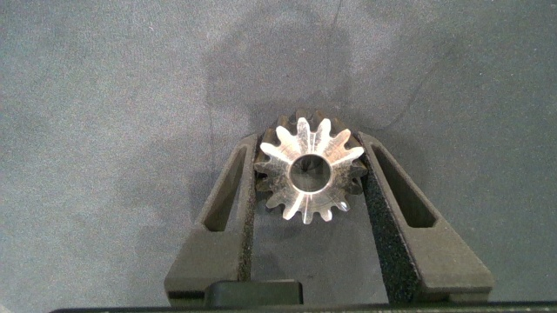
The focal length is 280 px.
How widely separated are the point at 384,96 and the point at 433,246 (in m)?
0.068

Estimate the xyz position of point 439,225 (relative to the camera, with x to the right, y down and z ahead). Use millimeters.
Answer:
(42, 18, 75)

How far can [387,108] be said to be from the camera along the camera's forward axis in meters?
0.119

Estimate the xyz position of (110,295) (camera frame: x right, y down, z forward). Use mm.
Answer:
(-96, 77, 156)

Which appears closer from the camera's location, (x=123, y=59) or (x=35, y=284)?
(x=123, y=59)

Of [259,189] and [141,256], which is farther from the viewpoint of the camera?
[141,256]

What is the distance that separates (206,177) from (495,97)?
5.09 inches

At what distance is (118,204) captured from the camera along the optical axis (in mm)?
138

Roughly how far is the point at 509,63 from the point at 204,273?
0.442 ft

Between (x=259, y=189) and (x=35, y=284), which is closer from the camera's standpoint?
(x=259, y=189)

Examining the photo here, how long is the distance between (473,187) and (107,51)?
171mm

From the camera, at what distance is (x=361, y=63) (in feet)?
0.373

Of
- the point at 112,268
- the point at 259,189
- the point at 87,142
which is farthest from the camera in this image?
the point at 112,268

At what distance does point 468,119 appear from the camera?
119 mm

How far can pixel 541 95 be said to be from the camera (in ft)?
0.378

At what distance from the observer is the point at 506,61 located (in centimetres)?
11.2

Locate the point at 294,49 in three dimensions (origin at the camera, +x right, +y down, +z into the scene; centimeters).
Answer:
(0.5, -4.3, 11.3)

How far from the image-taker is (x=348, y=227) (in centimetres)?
13.7

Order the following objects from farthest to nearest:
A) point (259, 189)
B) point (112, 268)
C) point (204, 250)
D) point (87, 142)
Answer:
1. point (112, 268)
2. point (87, 142)
3. point (259, 189)
4. point (204, 250)

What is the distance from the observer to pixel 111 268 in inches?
5.92

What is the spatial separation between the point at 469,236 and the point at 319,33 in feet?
0.389

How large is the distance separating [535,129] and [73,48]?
197 millimetres

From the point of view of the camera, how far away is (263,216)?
0.450 feet
